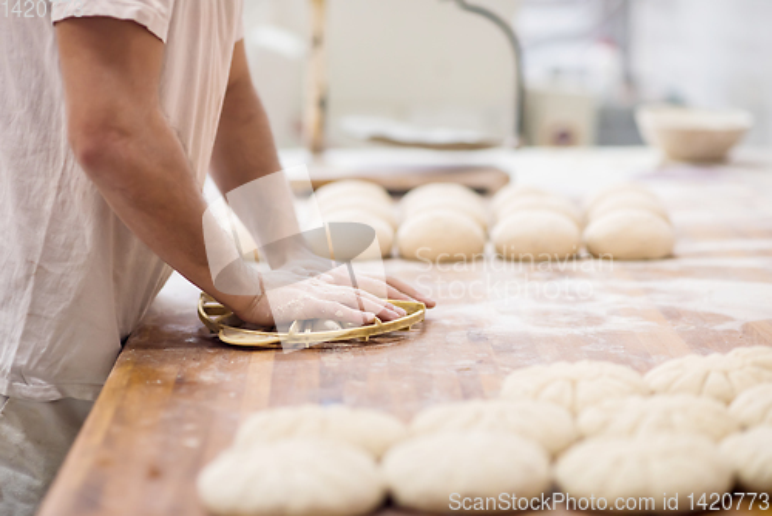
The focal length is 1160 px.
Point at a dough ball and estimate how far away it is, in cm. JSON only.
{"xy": [323, 427], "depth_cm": 99.0}
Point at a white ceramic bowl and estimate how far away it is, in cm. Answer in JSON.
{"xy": [692, 130], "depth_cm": 246.9}
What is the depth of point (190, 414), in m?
1.05
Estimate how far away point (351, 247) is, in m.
1.68
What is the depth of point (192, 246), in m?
1.15
